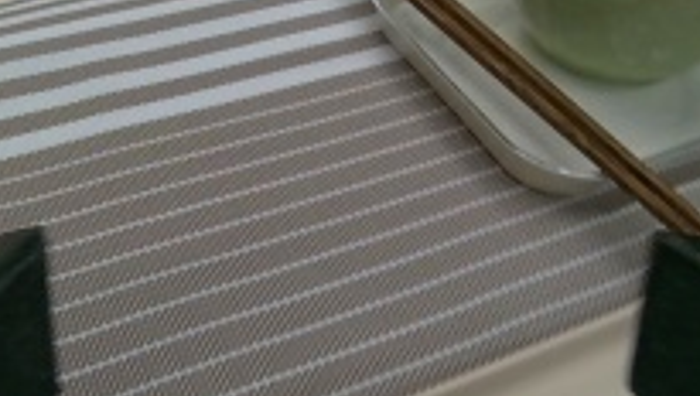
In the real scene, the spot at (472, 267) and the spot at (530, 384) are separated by 52 mm, point to point.
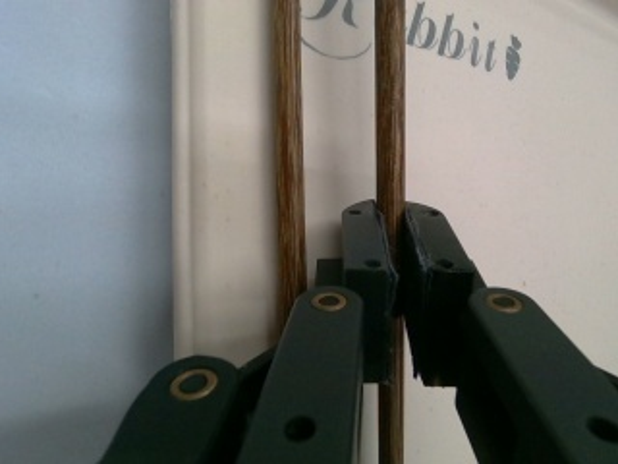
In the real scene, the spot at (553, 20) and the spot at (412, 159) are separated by 103 mm, point to point.
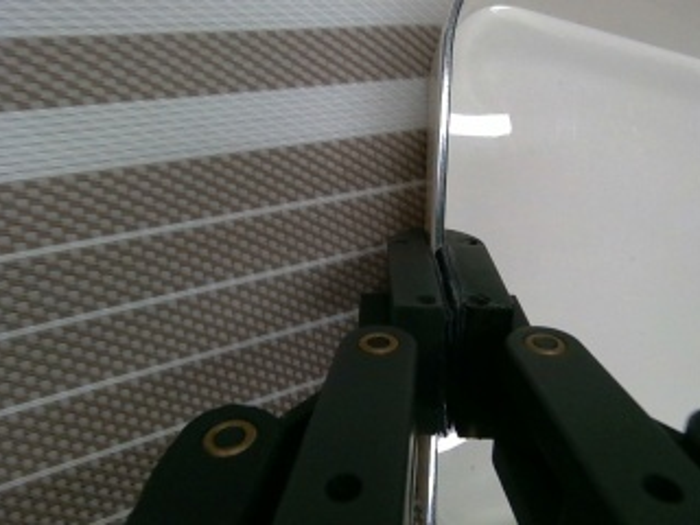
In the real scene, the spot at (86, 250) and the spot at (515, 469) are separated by 80 mm, point to point.
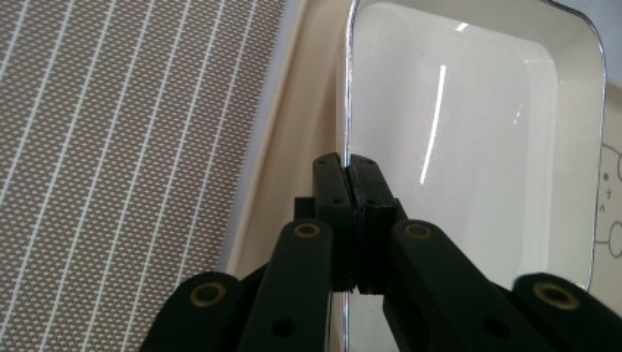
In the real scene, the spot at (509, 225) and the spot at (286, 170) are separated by 116 mm, point to point.
